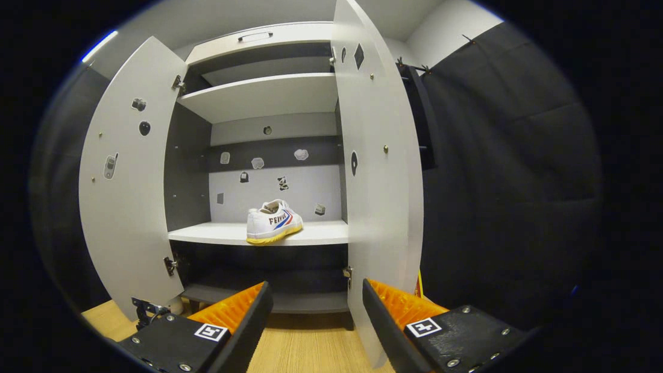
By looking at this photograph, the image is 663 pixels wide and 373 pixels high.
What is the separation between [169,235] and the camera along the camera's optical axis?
1.146 ft

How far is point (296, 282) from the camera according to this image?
477mm

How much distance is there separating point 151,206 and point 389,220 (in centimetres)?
49.5

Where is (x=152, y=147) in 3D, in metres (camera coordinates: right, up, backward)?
(-0.438, 0.117, -0.309)

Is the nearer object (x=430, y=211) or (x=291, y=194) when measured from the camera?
(x=291, y=194)

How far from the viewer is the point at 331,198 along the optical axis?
67.3 centimetres

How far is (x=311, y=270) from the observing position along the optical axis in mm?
572

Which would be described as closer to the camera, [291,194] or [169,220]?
[169,220]

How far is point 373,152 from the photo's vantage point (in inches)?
8.59

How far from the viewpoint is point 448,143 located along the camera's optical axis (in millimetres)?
935

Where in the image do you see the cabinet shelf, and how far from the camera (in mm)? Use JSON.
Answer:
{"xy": [301, 237], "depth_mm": 390}

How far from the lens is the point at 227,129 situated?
2.138 ft

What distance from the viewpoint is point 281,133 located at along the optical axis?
672mm

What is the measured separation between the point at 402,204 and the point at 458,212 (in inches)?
37.95

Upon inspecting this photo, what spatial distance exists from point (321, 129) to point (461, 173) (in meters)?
0.78

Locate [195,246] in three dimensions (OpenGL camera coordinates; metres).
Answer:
(-0.421, -0.214, -0.463)

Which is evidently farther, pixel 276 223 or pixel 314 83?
pixel 314 83

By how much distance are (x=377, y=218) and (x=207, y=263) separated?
2.000ft
